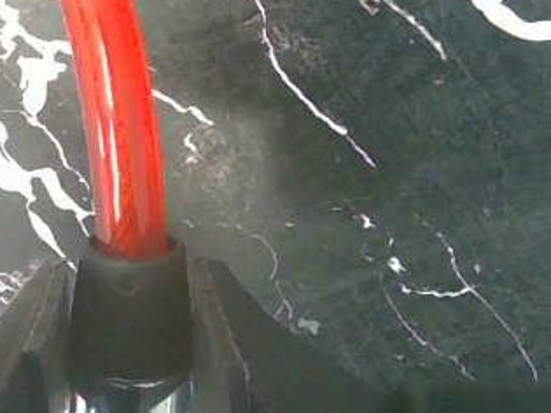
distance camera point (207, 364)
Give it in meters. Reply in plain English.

About 0.111 m from the camera.

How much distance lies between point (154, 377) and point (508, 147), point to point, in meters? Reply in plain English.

Straight line: 0.089 m.

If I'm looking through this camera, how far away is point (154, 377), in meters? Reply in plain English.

Close to 0.133 m.

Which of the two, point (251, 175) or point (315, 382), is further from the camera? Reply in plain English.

Point (251, 175), by depth.

